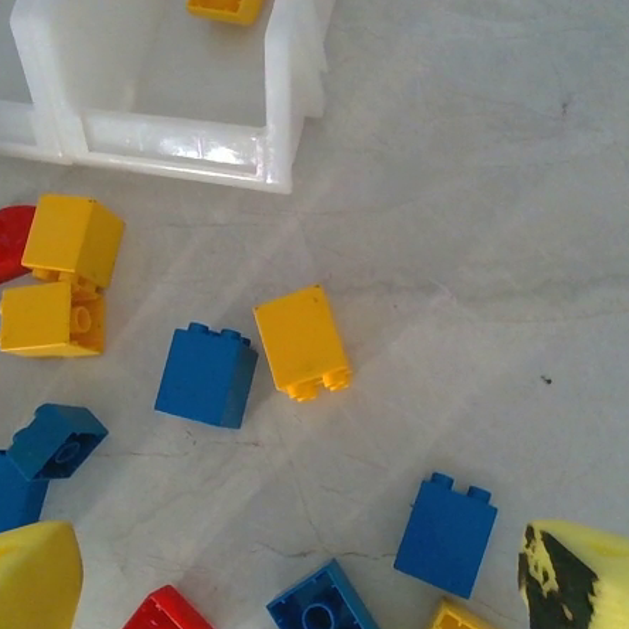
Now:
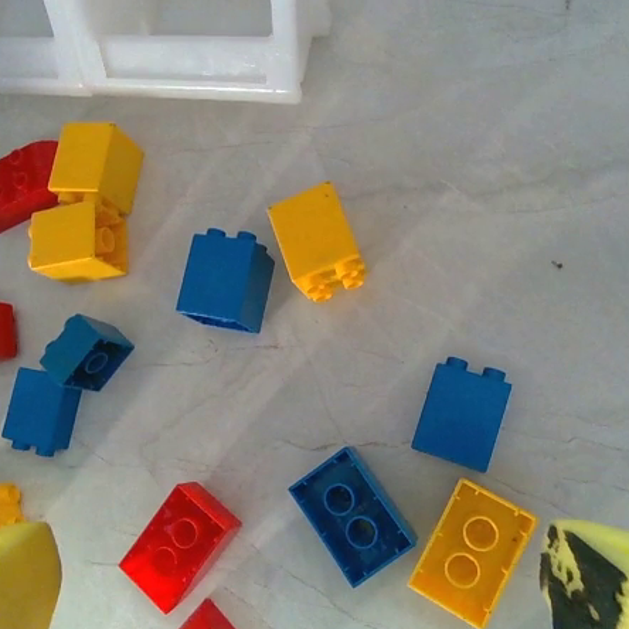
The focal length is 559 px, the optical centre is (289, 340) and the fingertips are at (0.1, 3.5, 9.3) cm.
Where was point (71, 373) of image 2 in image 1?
[40, 467]
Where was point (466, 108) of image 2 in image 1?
[460, 207]
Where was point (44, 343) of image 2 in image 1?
[12, 428]
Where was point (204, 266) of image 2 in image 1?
[185, 364]
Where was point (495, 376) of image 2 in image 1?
[480, 496]
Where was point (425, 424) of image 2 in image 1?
[408, 544]
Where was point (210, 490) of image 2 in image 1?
[183, 593]
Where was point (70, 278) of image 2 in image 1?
[41, 356]
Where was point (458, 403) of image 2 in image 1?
[442, 523]
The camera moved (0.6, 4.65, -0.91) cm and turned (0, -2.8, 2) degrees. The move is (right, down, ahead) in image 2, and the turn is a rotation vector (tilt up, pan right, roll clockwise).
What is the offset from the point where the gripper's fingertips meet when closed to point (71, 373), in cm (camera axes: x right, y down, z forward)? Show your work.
Match in image 1: (40, 467)
Lens distortion: small
Corrected for the turn = (40, 467) rotated by (0, 2.8, -2) degrees = (77, 472)
Parallax in y = 472 - 373 = 99 px
Pixels from centre = 472 - 340 = 132 px
Depth = (focal length * move down - pixels from centre * move ahead) / parallax = (559 * 4.65 - 132 * (-0.91)) / 99 = (2599.35 - (-120.12)) / 99 = 2719.47 / 99 = 27.5 cm
Right of the camera = (x - centre x) * depth / focal length = (71 - 289) * 27.5 / 559 = -10.7 cm
Down from the camera = (y - centre y) * depth / focal length = (373 - 340) * 27.5 / 559 = 1.6 cm
Offset = (right, down, depth) - fingertips = (-10.7, 1.6, 27.5) - (0.1, 3.5, 9.3) = (-10.8, -1.9, 18.2) cm
Between the fingers? no
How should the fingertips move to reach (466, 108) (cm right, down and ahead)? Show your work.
Match in image 1: (460, 207)
Lens distortion: small
Corrected for the turn = (460, 207) rotated by (0, 2.8, -2) degrees = (485, 198)
Parallax in y = 198 - 108 = 90 px
Pixels from centre = 198 - 340 = -142 px
Depth = (focal length * move down - pixels from centre * move ahead) / parallax = (559 * 4.65 - (-142) * (-0.91)) / 90 = (2599.35 - 129.22) / 90 = 2470.13 / 90 = 27.4 cm
Right of the camera ~ 8.8 cm
Down from the camera ~ -11.5 cm
Offset = (right, down, depth) - fingertips = (8.8, -11.5, 27.4) - (0.1, 3.5, 9.3) = (8.7, -15.0, 18.1) cm
Between the fingers? no
